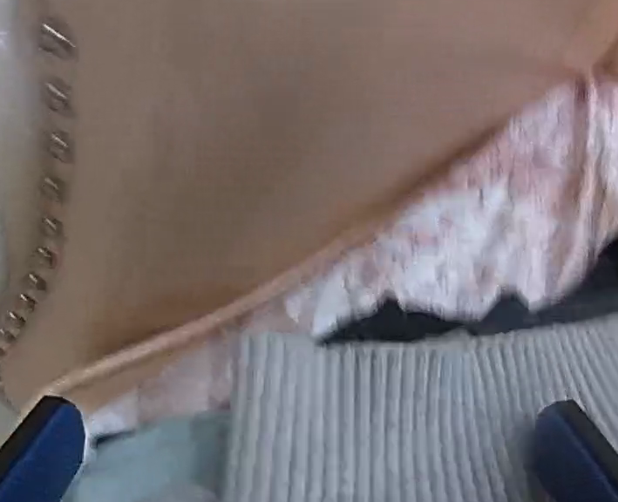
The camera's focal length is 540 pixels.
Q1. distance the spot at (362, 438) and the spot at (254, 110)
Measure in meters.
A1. Approx. 0.106 m.

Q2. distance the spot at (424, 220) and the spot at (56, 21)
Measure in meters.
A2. Approx. 0.166 m.

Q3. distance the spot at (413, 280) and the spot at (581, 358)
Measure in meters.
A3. Approx. 0.091 m.

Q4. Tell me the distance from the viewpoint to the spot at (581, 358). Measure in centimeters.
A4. Approx. 12.4 cm.

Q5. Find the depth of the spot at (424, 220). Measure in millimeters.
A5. Approx. 230 mm.

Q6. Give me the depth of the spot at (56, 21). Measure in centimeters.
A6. Approx. 12.9 cm.

